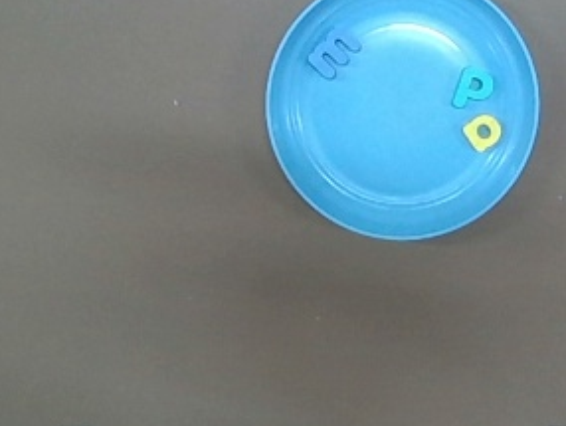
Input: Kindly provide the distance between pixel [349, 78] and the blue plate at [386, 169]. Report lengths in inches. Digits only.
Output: 2.9
